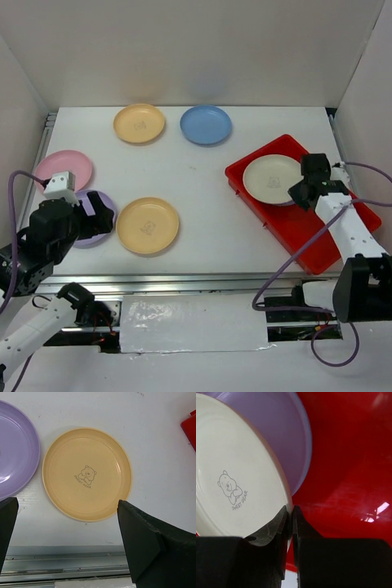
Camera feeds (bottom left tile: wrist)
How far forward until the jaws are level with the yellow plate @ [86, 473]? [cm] 19.1
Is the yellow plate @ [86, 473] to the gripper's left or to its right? right
